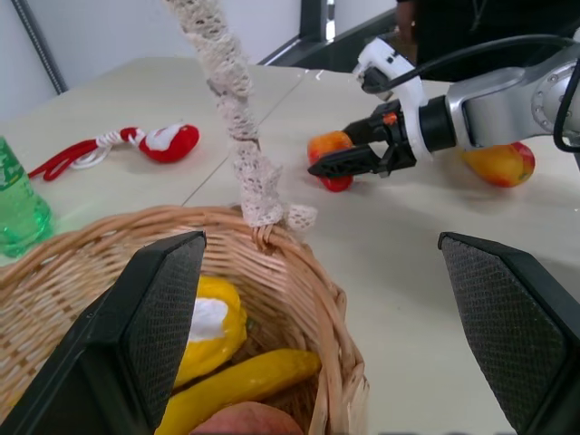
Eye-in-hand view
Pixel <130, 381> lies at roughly 61 millimetres from the camera.
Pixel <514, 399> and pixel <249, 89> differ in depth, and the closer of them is pixel <514, 399>.
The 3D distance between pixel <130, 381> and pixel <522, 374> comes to 73 millimetres.
